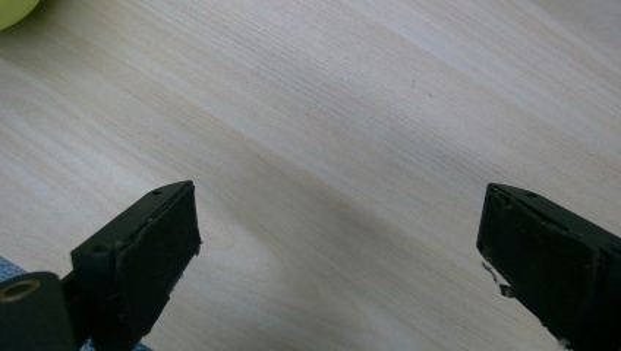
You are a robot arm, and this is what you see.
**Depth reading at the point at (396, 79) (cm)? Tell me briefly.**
Depth: 15 cm.

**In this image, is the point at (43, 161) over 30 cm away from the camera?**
No

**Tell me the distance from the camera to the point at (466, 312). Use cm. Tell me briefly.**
15 cm or so.

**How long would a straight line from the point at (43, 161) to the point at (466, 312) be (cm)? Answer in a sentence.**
It's about 21 cm.

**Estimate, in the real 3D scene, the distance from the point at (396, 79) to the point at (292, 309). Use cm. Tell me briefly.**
12 cm or so.

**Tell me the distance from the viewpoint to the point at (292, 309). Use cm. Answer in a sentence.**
I'd say 15 cm.

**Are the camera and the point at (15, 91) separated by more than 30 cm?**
No

